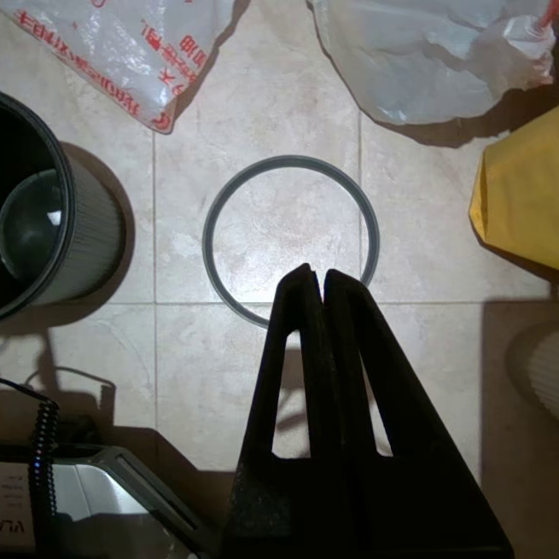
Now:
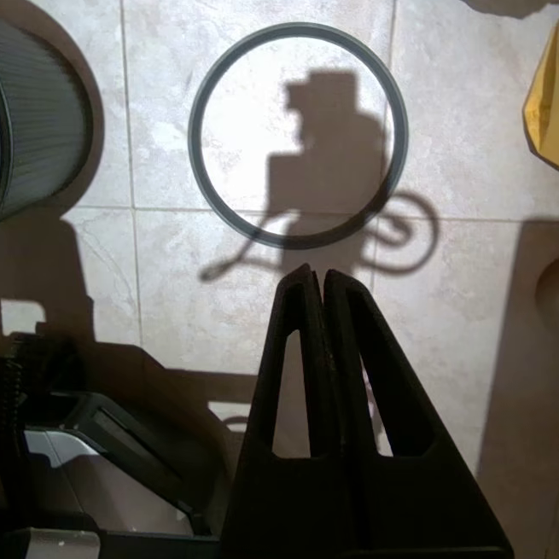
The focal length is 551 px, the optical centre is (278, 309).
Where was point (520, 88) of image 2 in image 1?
[464, 197]
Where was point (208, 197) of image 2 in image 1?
[219, 292]
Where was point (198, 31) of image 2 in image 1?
[211, 165]
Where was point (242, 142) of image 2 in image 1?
[246, 246]
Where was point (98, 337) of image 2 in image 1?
[117, 421]
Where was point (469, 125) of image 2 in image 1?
[427, 227]
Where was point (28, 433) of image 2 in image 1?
[59, 469]
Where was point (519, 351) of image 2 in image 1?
[500, 420]
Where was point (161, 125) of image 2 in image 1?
[181, 236]
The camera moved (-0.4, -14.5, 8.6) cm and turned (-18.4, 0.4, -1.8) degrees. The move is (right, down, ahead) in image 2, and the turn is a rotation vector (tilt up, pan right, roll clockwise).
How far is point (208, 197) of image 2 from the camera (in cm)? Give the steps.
In image 1: (219, 292)
Lens distortion: small
With the camera's turn undone = (219, 292) rotated by (18.4, -0.4, 1.8) degrees = (215, 104)
Disparity in y = 104 - 197 = -93 px
Pixels from centre = 104 - 309 = -205 px
Depth = (focal length × move down - pixels from centre × move ahead) / disparity = (551 × (-14.5) - (-205) × 8.6) / (-93) = (-7989.5 - (-1763)) / (-93) = -6226.5 / (-93) = 67.0 cm
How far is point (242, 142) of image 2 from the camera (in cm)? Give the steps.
In image 1: (246, 246)
Lens distortion: small
With the camera's turn undone = (246, 246) rotated by (18.4, -0.4, 1.8) degrees = (244, 52)
Disparity in y = 52 - 142 = -90 px
Pixels from centre = 52 - 309 = -257 px
Depth = (focal length × move down - pixels from centre × move ahead) / disparity = (551 × (-14.5) - (-257) × 8.6) / (-90) = (-7989.5 - (-2210.2)) / (-90) = -5779.3 / (-90) = 64.2 cm
